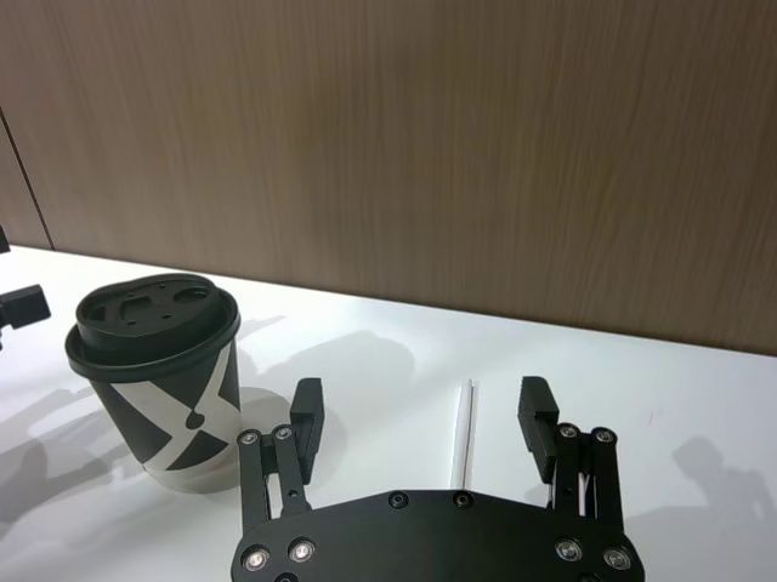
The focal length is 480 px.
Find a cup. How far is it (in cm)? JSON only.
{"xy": [164, 365], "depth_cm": 23.4}
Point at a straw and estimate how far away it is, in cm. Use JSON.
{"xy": [464, 429], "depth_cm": 32.0}
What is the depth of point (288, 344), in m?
0.410
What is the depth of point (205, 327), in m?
0.253
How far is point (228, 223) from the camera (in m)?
0.493
